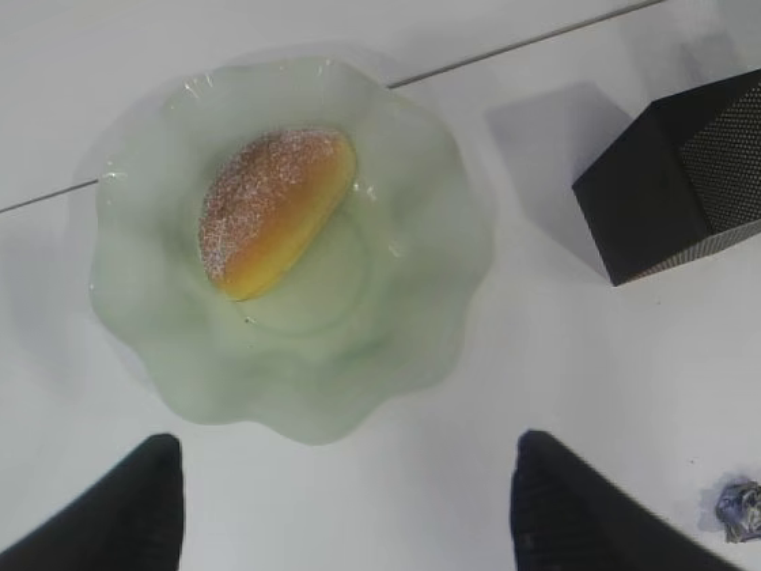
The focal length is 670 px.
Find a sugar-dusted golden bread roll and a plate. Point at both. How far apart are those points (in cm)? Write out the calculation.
Sugar-dusted golden bread roll: pixel (275, 193), depth ≈ 35.9 cm
Plate: pixel (359, 326), depth ≈ 40.9 cm
Gap across the image ≈ 8.7 cm
Depth gap = 40.9 - 35.9 = 5.0 cm
Distance = √(gap across the image² + depth gap²) = √(8.7² + 5.0²) = 10.0 cm
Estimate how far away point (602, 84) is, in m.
0.447
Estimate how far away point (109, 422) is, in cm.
39.9
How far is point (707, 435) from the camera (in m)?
0.402
